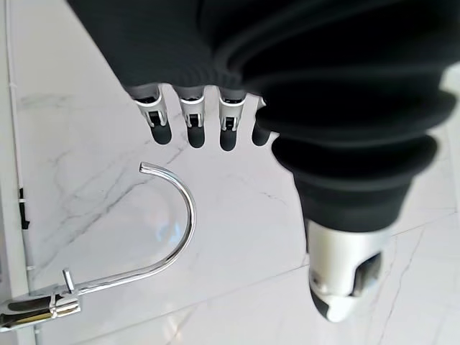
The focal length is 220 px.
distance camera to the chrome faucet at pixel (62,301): 0.320 m
